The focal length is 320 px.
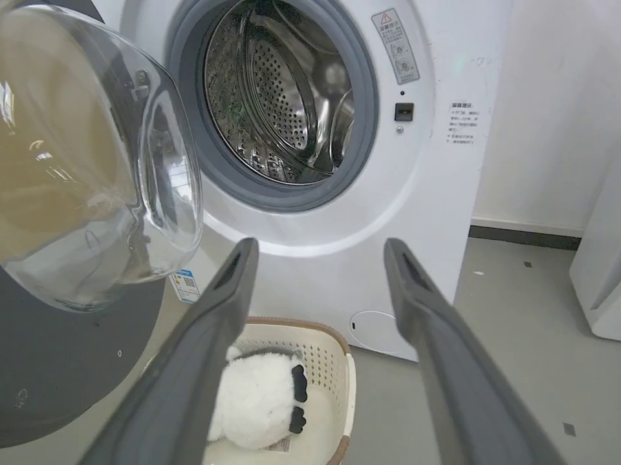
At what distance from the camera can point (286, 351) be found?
1.855 ft

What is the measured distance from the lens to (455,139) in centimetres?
36.2

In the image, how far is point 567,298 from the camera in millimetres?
723

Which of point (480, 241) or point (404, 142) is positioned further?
point (480, 241)

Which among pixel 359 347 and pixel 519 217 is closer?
pixel 359 347

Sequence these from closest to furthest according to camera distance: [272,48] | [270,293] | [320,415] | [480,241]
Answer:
[320,415]
[270,293]
[272,48]
[480,241]

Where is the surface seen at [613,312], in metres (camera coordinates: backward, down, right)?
(-0.573, 0.152, 0.575)

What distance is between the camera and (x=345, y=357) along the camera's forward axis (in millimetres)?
476

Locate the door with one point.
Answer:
(42, 193)

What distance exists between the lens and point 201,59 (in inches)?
19.80

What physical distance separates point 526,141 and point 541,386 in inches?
21.91

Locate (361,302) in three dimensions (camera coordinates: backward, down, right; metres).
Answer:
(-0.557, 0.123, 0.091)

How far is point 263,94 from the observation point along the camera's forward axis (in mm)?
843

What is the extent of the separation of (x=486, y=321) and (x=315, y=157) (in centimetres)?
58.3

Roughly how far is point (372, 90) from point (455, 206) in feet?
0.594

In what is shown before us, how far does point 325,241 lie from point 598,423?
540 mm

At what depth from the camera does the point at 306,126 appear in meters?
0.842

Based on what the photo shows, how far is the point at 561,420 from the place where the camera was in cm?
50.6
